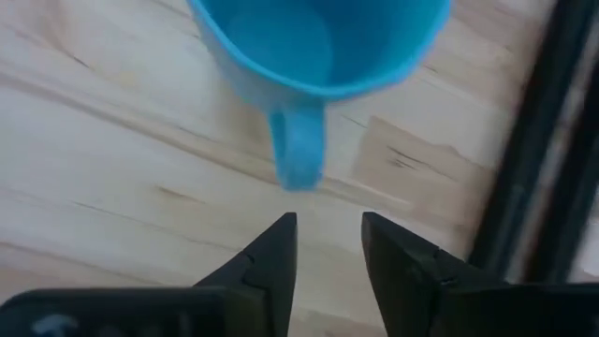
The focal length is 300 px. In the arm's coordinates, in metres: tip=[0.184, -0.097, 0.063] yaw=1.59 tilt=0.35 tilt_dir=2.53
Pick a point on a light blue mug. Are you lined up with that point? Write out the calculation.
Light blue mug: pixel (306, 52)
Spot straight below the gripper: (290, 189)
Error right in the picture ≈ 0.011 m
Error up in the picture ≈ 0.084 m
Picture right, in the arm's axes = (cos(yaw), sin(yaw)) = (cos(1.59), sin(1.59)) = (-0.019, 1.000)
Picture up, in the arm's axes = (-sin(yaw), cos(yaw)) = (-1.000, -0.019)
Move = error right · picture right + error up · picture up = 0.011 · (-0.019, 1.000) + 0.084 · (-1.000, -0.019) = (-0.084, 0.009) m
Goal = tip + move = (0.184, -0.097) + (-0.084, 0.009) = (0.100, -0.088) m
Length of the move = √((-0.084)² + 0.009²) = 0.084 m
Lined up (within 0.02 m)? 0.084 ≥ 0.02, so no
